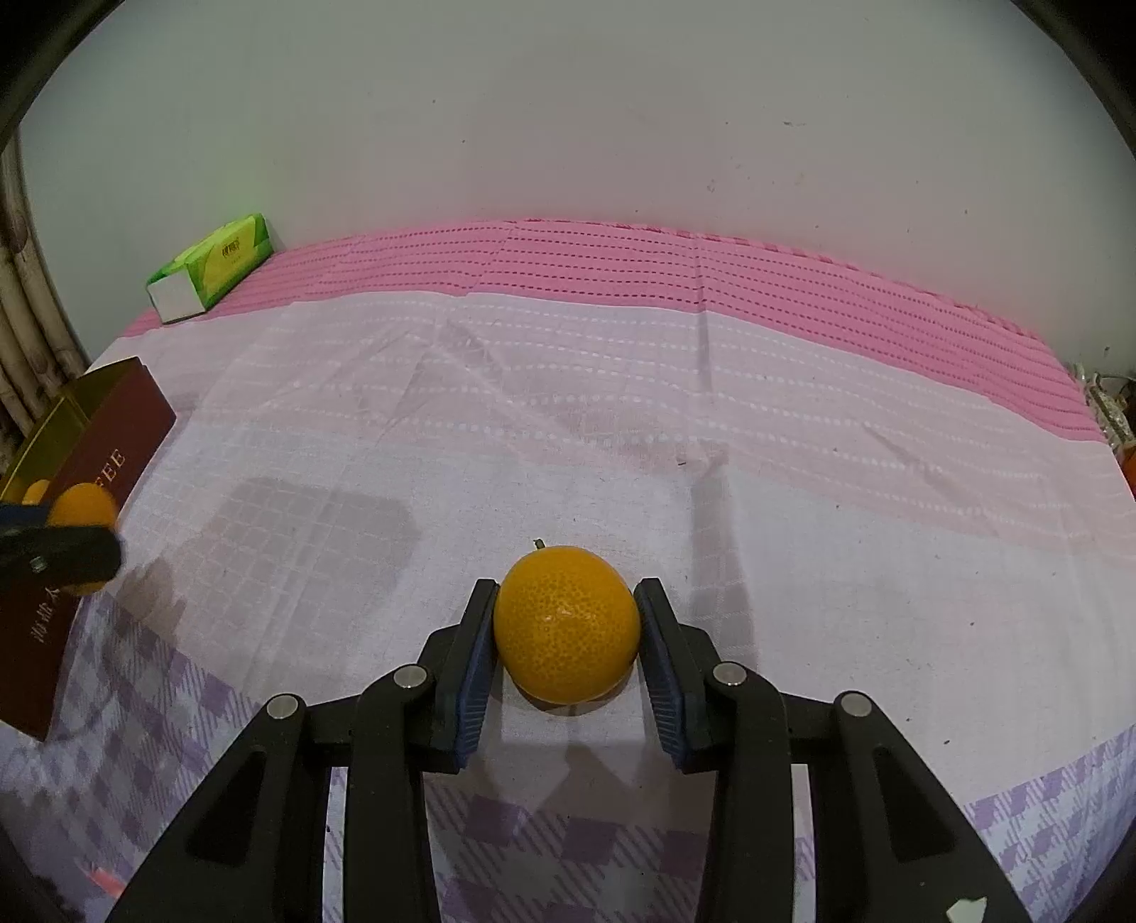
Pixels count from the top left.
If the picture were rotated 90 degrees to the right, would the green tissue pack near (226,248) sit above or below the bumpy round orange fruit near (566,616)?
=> above
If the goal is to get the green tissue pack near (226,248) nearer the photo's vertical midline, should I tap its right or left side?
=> left
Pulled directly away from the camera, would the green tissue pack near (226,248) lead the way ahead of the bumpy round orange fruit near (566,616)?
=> yes
